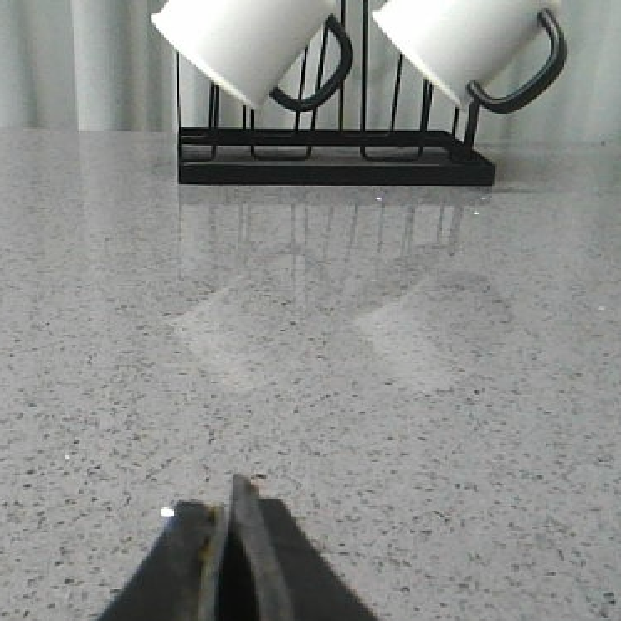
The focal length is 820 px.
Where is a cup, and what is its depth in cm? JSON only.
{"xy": [461, 42], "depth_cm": 51.2}
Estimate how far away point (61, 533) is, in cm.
23.2
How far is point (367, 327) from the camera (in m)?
0.36
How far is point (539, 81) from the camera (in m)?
0.51
